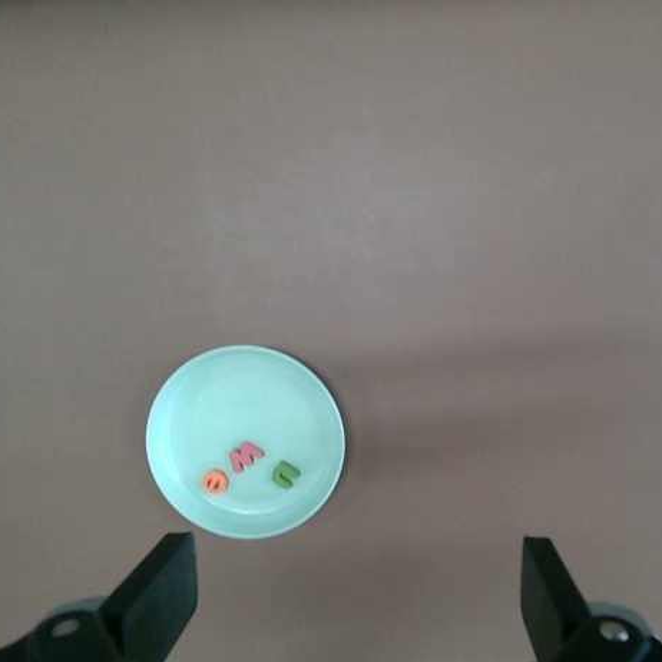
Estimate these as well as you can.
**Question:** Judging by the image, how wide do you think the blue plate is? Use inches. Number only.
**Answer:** 7.8

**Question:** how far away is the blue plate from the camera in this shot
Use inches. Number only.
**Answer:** 22.6

